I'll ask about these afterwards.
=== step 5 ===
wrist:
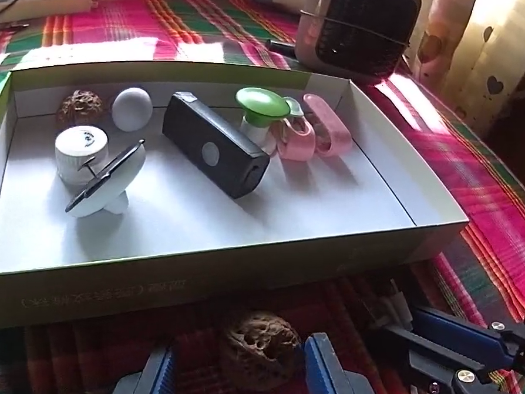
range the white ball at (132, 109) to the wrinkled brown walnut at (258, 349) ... 149 millimetres
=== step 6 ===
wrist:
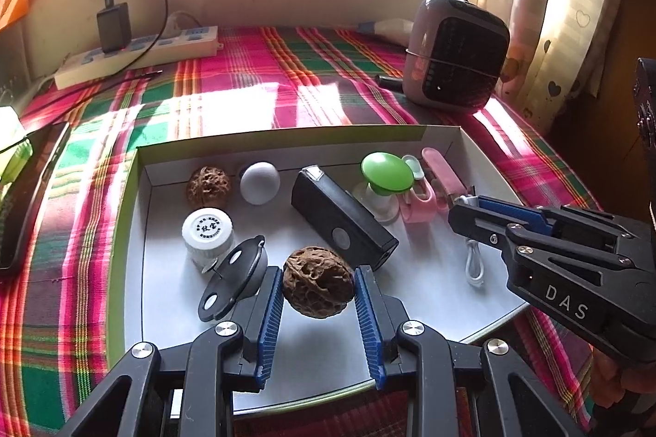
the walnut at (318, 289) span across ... 29 millimetres
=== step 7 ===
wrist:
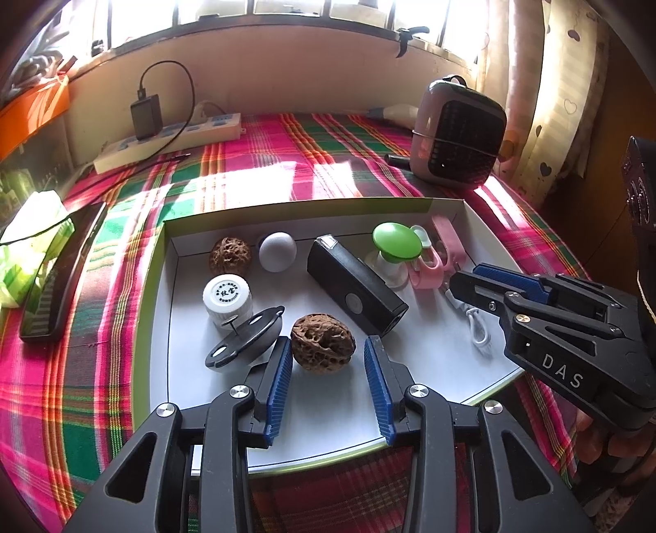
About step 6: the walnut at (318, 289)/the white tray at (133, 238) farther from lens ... The white tray
